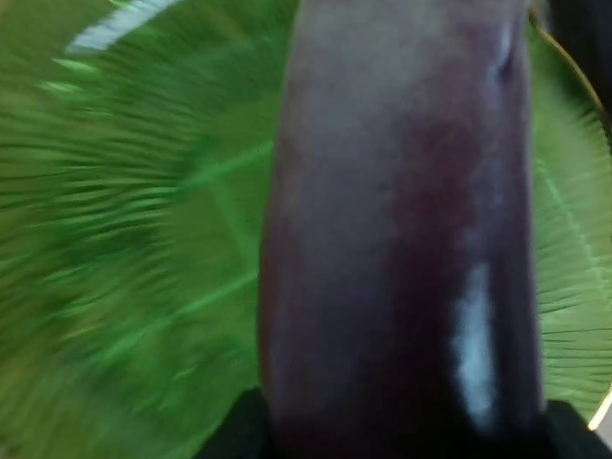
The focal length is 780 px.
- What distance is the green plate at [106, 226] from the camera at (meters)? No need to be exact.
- 0.28 m
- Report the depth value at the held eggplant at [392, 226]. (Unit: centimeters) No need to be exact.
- 9 cm
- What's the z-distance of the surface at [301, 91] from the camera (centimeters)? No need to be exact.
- 10 cm
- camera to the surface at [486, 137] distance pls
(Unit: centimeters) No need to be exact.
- 9 cm
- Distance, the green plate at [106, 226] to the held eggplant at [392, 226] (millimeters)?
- 200 mm
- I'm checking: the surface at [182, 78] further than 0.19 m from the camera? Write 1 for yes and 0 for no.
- 1
